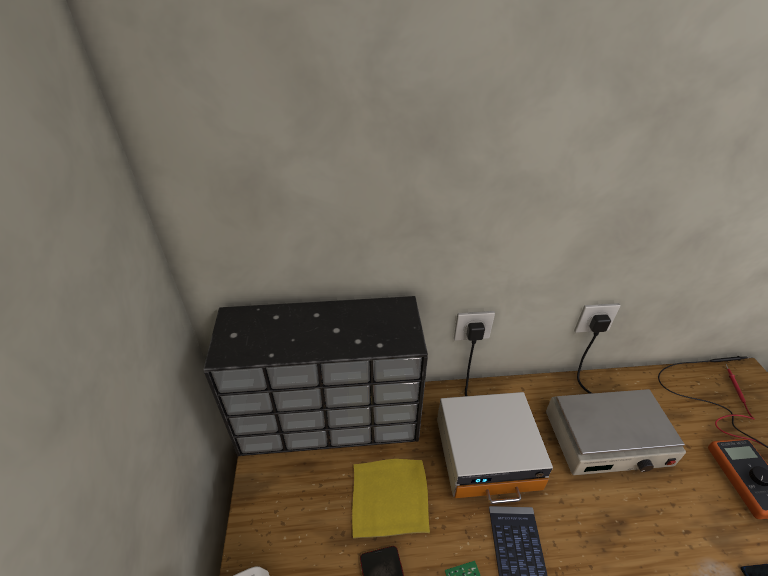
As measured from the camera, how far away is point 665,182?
33.05 inches

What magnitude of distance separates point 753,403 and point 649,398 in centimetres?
31.5

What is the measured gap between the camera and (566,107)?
2.392 ft

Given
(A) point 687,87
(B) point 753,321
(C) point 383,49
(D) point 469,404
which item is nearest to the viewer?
(C) point 383,49

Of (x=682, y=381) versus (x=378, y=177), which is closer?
(x=378, y=177)

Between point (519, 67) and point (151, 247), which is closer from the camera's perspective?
point (519, 67)

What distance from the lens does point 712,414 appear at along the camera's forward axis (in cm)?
109.1

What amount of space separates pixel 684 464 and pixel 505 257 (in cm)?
60.8

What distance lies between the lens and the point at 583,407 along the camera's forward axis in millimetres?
1011

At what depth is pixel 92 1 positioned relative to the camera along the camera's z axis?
1.903 feet

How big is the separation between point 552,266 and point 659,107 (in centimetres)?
33.7

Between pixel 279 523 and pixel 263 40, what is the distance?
2.770ft

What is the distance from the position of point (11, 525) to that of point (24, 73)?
461 mm

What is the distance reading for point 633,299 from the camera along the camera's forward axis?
103.9 cm

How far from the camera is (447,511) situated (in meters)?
0.917

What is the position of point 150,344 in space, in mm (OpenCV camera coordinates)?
(-388, 94, 762)

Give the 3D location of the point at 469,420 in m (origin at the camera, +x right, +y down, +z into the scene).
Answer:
(0.181, 0.280, 0.971)

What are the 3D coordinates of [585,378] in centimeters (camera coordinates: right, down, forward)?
(51.3, 23.0, 116.8)

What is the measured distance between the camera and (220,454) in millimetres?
1113

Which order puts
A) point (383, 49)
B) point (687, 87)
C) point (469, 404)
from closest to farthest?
point (383, 49)
point (687, 87)
point (469, 404)

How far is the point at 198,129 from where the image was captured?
0.698m

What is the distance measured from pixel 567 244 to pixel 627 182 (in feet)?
0.503

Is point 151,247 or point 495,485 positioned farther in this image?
point 495,485
